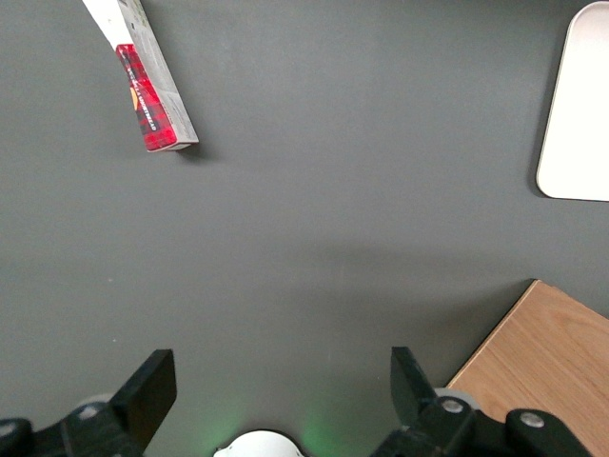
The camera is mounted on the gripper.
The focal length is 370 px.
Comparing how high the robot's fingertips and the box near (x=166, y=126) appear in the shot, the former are lower.
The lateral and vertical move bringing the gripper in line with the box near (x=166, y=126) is 159 mm left and 134 mm up.
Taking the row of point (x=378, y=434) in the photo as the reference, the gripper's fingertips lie above it.
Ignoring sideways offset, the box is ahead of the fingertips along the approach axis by 313 mm.
